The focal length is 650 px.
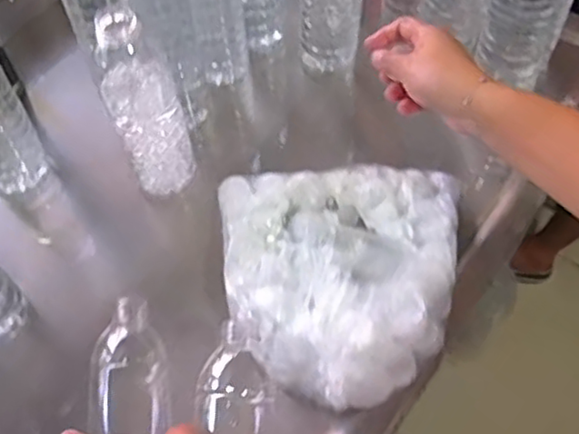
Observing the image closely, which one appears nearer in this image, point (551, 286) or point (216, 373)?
point (216, 373)

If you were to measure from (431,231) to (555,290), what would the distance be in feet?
3.700

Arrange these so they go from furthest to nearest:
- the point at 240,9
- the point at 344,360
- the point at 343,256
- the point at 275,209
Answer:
the point at 240,9, the point at 275,209, the point at 343,256, the point at 344,360

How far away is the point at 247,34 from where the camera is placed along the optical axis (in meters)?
0.690

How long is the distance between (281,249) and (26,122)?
26.7 centimetres

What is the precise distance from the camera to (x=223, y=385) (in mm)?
481

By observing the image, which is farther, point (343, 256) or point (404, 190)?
point (404, 190)

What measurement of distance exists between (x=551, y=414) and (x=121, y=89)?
4.623ft

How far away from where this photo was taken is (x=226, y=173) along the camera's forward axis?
72.8 cm

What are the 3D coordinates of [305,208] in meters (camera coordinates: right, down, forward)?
(0.015, -0.008, 0.596)

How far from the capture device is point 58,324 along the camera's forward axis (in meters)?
0.779

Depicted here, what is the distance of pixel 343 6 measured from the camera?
2.084 ft

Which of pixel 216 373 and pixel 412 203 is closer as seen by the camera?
pixel 216 373

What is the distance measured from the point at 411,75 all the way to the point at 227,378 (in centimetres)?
27.6

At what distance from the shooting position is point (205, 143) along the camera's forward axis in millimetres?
694

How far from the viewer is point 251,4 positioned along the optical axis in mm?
668

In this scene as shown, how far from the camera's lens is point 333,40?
2.189ft

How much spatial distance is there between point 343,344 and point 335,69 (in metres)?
0.342

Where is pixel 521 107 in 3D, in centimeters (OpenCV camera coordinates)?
(16.9, -8.0, 48.3)

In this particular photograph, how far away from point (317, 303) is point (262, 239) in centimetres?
9.1

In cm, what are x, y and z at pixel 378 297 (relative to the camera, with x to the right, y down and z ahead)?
(7.1, 6.4, 52.2)

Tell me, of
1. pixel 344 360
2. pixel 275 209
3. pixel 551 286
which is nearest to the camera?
pixel 344 360

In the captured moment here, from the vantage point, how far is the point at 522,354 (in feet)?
5.258
